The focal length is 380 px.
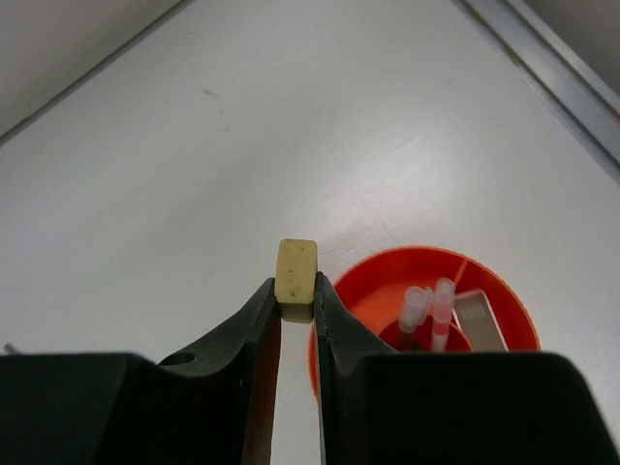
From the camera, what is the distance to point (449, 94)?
14.58 inches

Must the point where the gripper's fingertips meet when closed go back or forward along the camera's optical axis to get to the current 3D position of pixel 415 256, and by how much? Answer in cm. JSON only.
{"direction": "forward", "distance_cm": 11.9}

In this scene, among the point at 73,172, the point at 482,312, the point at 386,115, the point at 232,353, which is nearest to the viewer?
the point at 232,353

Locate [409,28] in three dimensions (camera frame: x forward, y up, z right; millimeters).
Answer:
(391, 213, 100)

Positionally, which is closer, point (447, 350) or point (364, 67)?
point (447, 350)

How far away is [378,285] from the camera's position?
0.311 m

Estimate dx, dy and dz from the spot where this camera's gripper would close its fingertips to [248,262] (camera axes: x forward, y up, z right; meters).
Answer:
(0.235, -0.008, -0.058)

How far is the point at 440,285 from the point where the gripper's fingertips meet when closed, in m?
0.076

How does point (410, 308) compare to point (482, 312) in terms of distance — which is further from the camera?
point (482, 312)

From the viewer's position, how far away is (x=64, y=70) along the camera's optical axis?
0.465 metres

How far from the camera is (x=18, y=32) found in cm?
40.6

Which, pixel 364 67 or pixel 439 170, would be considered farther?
pixel 364 67

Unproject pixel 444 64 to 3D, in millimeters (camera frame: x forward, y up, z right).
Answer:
(377, 169, 131)

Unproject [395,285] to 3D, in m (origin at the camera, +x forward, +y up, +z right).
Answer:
(0.321, -0.042, 0.070)

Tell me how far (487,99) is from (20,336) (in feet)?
1.828

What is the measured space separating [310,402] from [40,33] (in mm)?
483

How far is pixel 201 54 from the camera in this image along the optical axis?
441 millimetres

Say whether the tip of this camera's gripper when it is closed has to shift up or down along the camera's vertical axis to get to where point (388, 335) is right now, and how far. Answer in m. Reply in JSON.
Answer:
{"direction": "down", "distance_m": 0.044}

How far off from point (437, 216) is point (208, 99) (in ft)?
0.914

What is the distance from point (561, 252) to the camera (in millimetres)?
325

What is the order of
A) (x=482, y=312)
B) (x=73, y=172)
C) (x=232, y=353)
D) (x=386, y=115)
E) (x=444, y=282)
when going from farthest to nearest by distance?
(x=73, y=172) > (x=386, y=115) > (x=482, y=312) > (x=444, y=282) > (x=232, y=353)

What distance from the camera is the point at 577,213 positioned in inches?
12.90

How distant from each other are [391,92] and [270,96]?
128mm

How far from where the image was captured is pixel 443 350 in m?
0.240

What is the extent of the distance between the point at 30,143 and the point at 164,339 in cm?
31.2

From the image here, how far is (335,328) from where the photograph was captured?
0.091 metres

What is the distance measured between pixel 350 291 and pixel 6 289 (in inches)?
16.54
